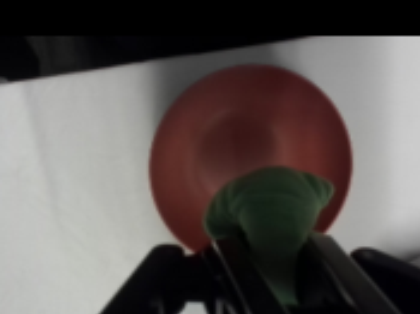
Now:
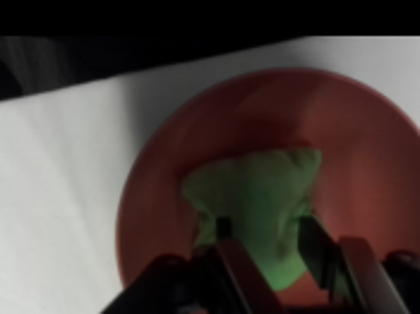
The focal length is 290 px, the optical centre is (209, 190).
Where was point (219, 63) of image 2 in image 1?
[220, 58]
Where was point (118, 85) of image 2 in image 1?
[151, 68]
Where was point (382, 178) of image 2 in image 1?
[321, 141]
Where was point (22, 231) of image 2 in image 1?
[80, 165]
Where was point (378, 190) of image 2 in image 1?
[319, 150]
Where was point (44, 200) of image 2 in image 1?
[96, 144]
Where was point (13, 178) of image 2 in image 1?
[76, 128]
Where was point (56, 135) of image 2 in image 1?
[107, 100]
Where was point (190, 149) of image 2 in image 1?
[197, 115]
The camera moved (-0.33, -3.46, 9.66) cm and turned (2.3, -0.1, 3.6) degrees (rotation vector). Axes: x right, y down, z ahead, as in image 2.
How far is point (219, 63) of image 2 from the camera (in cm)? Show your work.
Same point in image 1: (220, 58)
Lens distortion: small
Corrected for the turn = (220, 58) rotated by (-2.3, 0.1, -3.6) degrees = (213, 71)
Parallax in y = 71 - 63 = 8 px, too small to triangulate
Depth by eye ≈ 19.4 cm
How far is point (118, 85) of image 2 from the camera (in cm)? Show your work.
Same point in image 1: (151, 68)
Lens distortion: small
Corrected for the turn = (151, 68) rotated by (-2.3, 0.1, -3.6) degrees = (145, 85)
Parallax in x = 145 - 118 = 27 px
Pixels from centre = 145 - 209 = -64 px
Depth = (focal length × move right - pixels from centre × move ahead) / parallax = (290 × (-0.33) - (-64) × 9.66) / 27 = (-95.7 - (-618.24)) / 27 = 522.54 / 27 = 19.4 cm
